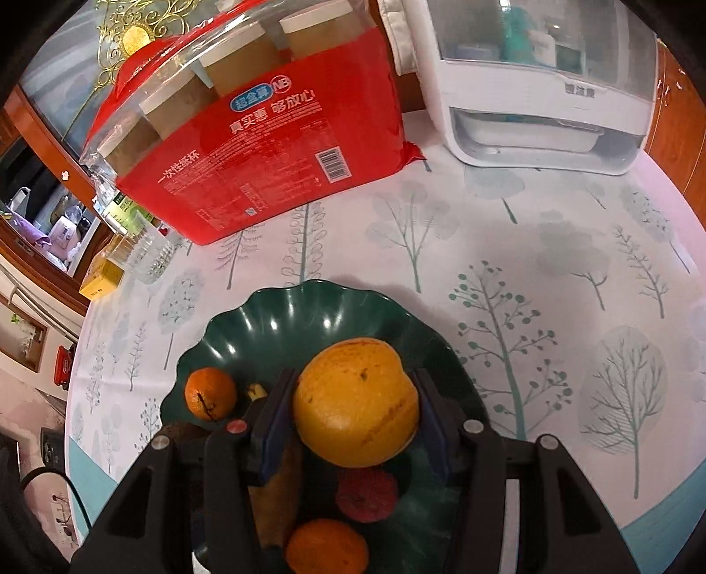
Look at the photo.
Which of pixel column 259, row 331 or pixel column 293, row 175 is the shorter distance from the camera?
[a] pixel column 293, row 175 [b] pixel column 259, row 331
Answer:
b
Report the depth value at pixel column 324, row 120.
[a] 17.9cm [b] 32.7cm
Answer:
a
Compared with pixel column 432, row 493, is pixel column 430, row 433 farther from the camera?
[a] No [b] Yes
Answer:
a
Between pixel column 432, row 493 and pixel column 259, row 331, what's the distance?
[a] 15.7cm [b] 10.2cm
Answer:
a
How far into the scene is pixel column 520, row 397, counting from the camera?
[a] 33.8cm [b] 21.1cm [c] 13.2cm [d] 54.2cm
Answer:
c
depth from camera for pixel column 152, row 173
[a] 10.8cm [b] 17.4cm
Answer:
b
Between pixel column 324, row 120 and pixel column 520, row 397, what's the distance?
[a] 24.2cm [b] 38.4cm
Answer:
a
